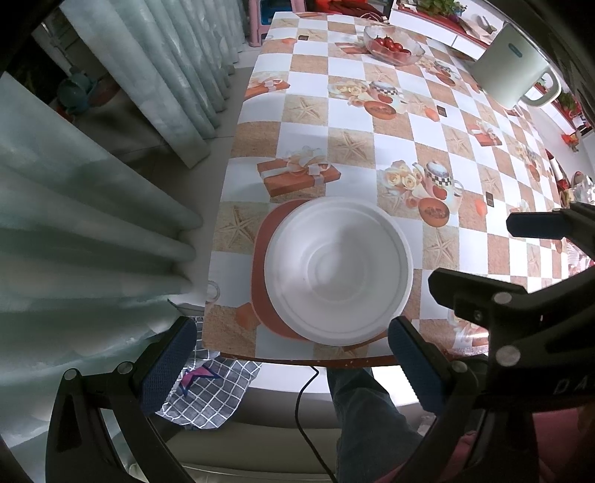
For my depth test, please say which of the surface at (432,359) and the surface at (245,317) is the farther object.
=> The surface at (245,317) lies farther out.
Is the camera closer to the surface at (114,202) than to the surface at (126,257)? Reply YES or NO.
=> YES
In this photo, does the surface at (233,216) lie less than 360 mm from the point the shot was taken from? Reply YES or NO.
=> YES
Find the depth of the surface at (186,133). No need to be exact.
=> Somewhere near 700 mm.
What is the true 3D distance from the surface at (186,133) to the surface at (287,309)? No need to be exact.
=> ~810 mm
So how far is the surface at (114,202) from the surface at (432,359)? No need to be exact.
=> Straight line: 628 mm.
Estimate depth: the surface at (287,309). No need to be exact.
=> It's about 189 mm away.
